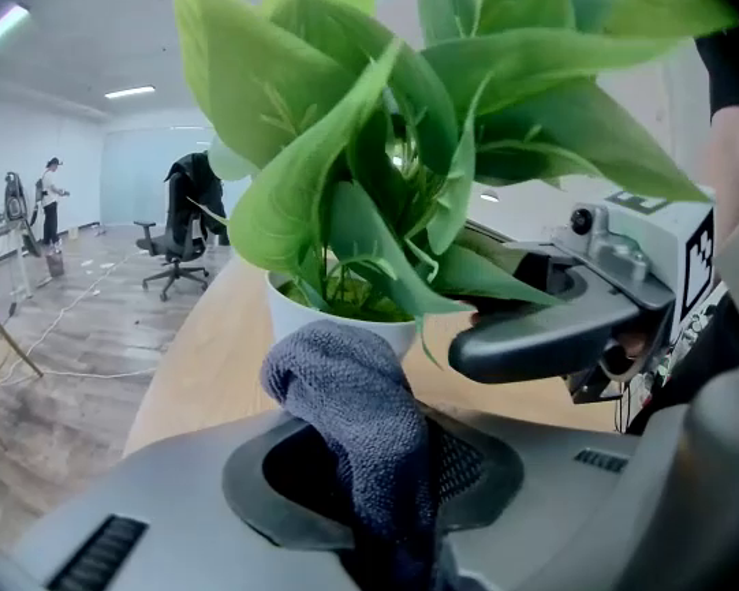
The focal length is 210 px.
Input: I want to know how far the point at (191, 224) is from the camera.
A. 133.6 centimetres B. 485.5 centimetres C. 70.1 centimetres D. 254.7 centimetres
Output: A
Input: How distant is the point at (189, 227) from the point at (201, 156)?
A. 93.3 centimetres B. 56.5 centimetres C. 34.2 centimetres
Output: B
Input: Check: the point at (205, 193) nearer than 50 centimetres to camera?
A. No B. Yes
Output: A
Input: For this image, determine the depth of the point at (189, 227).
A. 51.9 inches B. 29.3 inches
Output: A
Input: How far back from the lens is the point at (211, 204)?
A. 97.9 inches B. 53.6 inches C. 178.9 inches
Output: B
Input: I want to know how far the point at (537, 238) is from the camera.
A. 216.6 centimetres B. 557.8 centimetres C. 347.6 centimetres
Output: B
